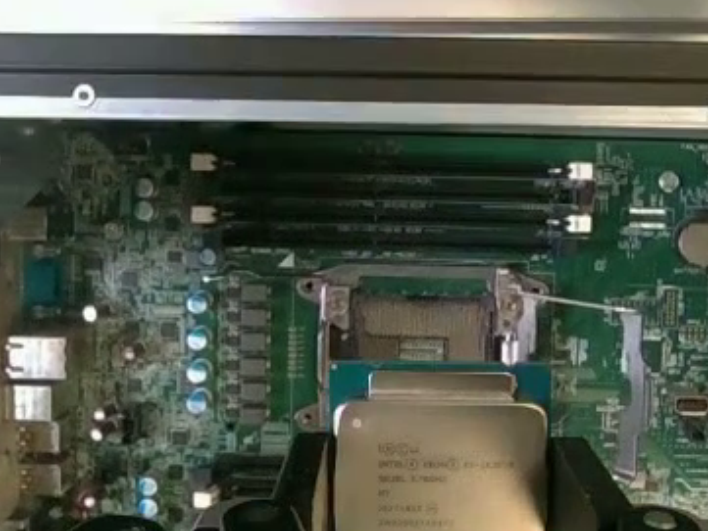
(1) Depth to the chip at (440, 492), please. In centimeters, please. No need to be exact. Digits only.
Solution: 13
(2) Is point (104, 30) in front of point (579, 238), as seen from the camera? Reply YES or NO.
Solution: YES
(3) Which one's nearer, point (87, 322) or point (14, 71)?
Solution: point (14, 71)
